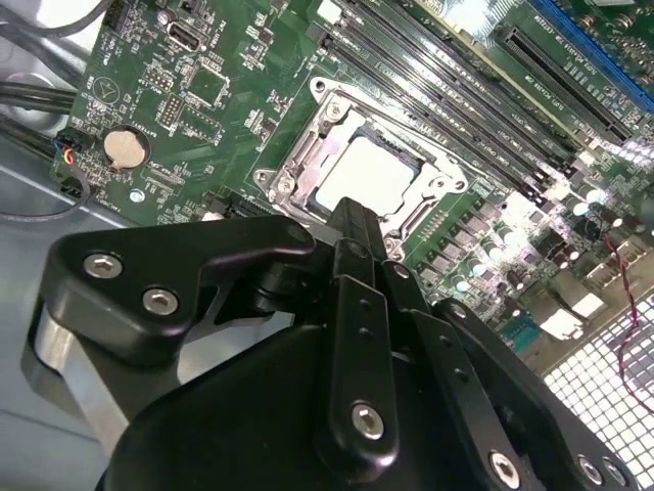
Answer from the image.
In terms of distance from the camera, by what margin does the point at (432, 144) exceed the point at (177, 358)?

About 0.14 meters.

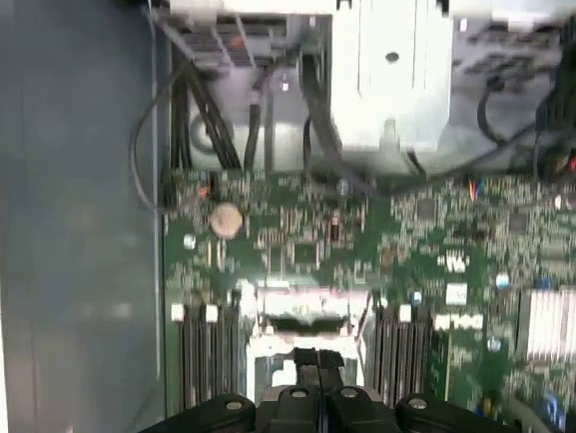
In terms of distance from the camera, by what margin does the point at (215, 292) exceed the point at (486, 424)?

About 0.16 meters.

